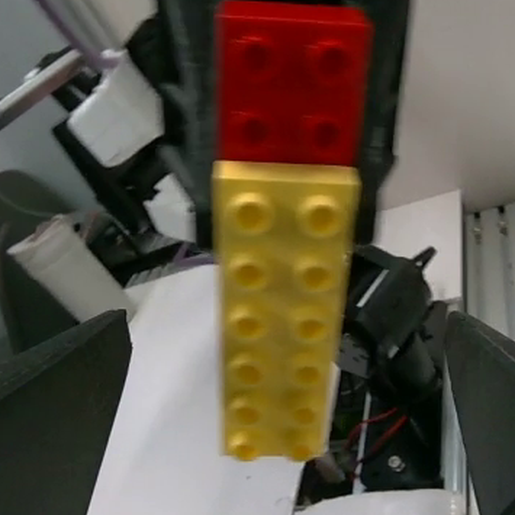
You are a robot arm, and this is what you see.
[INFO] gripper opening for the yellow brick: 0.03 m
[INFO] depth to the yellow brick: 0.13 m
